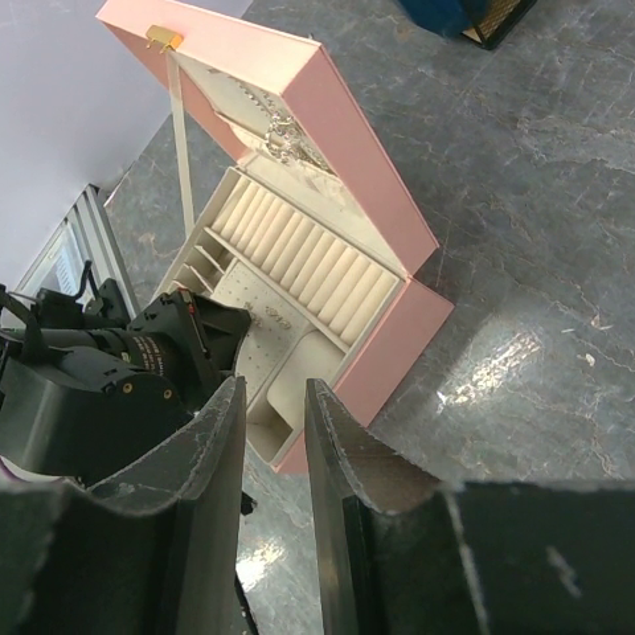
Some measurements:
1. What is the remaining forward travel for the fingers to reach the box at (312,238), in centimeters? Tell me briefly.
23.9 cm from the fingertips.
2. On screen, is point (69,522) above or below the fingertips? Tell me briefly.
In the shot, point (69,522) is below the fingertips.
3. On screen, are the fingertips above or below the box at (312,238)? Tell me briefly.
In the photo, the fingertips are below the box at (312,238).
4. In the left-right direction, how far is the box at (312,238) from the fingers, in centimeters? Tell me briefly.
That's 2.8 cm right.
